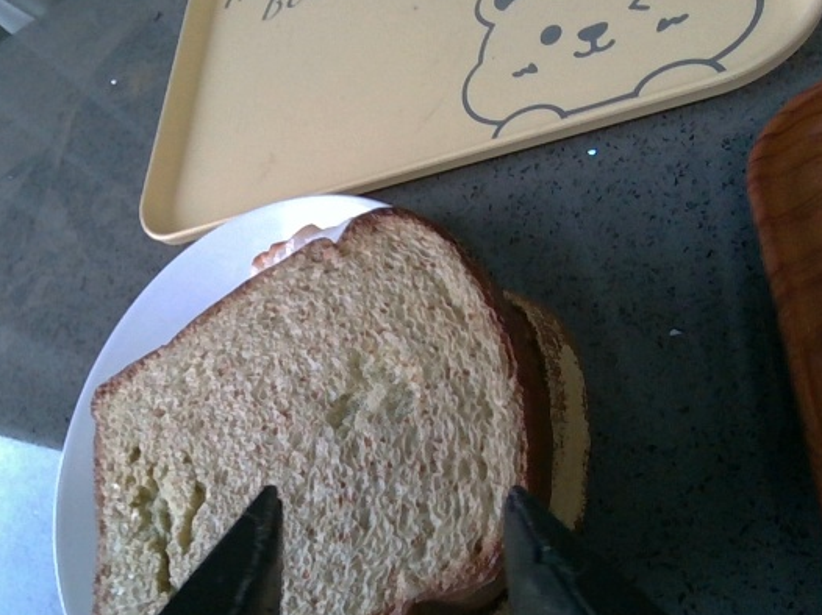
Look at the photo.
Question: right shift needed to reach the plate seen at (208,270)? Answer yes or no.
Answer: No.

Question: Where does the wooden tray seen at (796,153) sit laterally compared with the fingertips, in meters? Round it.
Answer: 0.12 m right.

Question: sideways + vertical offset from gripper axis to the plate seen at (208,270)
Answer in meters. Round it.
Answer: 0.07 m left, 0.03 m down.

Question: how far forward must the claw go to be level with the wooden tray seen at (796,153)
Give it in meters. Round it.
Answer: 0.11 m.

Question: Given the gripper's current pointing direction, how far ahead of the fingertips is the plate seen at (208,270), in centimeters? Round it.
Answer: 18 cm.

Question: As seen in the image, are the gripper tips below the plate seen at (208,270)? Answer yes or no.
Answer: Yes.

